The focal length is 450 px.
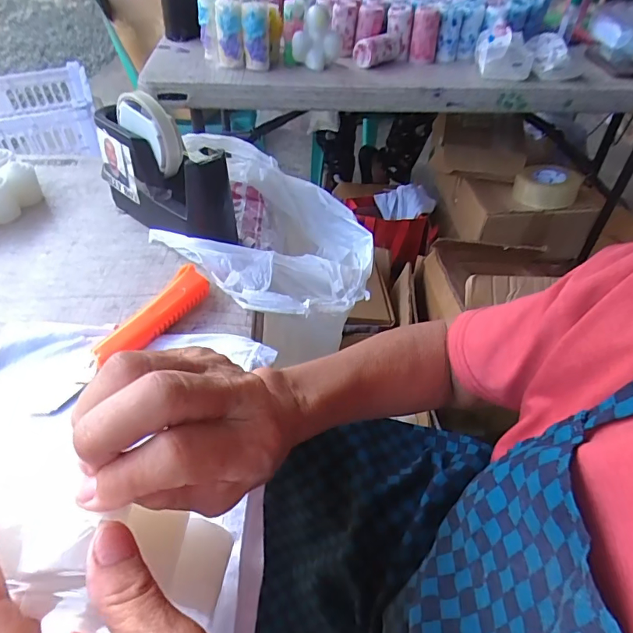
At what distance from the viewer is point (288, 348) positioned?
0.530 meters

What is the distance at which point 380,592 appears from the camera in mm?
426

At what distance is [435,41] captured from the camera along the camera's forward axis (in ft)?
3.070

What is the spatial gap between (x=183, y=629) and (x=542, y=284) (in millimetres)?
816

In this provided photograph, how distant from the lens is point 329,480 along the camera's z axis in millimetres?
446

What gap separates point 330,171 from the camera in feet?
5.418

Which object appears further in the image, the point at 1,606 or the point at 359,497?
the point at 359,497

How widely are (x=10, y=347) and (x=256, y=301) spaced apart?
0.206 m

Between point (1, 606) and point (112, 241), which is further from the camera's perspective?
point (112, 241)

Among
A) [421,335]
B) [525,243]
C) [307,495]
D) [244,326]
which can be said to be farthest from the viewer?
[525,243]

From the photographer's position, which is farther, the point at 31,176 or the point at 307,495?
the point at 31,176

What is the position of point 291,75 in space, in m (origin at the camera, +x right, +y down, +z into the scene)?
(-0.050, -0.491, 0.924)

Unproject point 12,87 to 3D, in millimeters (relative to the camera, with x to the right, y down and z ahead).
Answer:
(-682, -514, 1020)

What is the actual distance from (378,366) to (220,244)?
0.225 metres

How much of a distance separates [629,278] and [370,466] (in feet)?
0.937

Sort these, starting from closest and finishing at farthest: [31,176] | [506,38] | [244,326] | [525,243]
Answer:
[244,326] < [31,176] < [506,38] < [525,243]

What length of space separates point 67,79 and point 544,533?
1.247 m

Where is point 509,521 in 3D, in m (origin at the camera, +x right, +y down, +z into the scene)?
(0.105, 0.111, 0.246)

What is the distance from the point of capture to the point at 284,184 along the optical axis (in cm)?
57.6

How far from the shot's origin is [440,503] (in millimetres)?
418

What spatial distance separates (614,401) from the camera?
0.228 m

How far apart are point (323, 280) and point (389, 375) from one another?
18.8 cm

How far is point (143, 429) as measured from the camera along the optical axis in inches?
6.26
